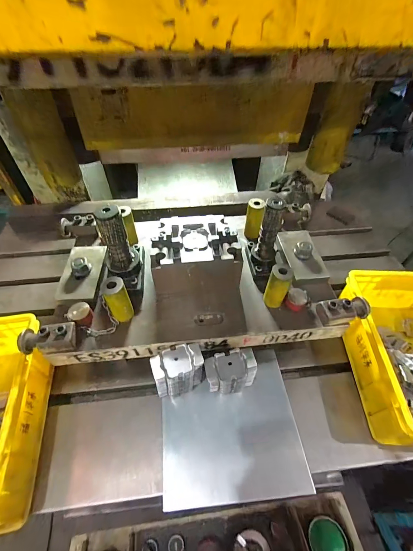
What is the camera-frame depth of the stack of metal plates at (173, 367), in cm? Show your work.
Opposite edges: (152, 376), (204, 362)
Real span across the view: about 10.4 cm
Span in the image = sqrt((204 - 152)^2 + (376 - 362)^2) = 54 px
Focal length: about 260 px
Depth = focal length * real span / span in the image = 260 * 10.4 / 54 = 50.1 cm
